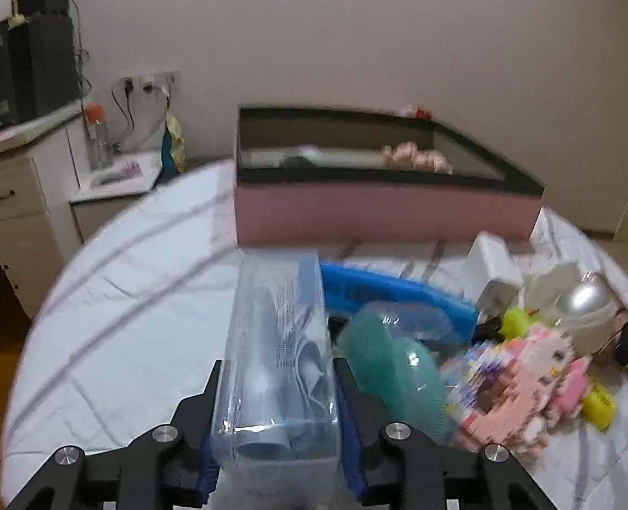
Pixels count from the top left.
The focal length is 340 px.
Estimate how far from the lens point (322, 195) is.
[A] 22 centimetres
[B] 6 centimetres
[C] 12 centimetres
A
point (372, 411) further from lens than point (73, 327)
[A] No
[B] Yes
A
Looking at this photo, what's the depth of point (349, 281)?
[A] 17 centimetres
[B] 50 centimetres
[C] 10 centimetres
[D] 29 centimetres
A
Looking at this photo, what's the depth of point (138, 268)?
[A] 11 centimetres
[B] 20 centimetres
B
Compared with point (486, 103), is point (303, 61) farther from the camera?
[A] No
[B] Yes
A
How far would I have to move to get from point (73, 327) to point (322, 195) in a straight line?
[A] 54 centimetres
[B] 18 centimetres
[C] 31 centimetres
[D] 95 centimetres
B
